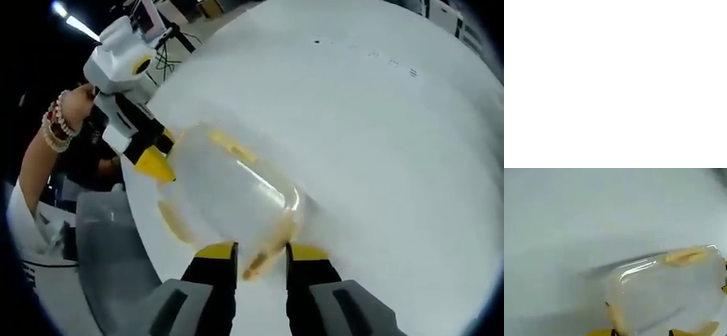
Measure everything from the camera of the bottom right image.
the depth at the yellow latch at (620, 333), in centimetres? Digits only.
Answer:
9.9
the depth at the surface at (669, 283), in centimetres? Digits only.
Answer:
16.5
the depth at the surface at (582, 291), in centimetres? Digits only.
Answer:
16.0
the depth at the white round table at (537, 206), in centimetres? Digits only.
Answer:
15.7
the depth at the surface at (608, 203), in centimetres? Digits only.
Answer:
18.7
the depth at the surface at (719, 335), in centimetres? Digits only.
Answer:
22.5
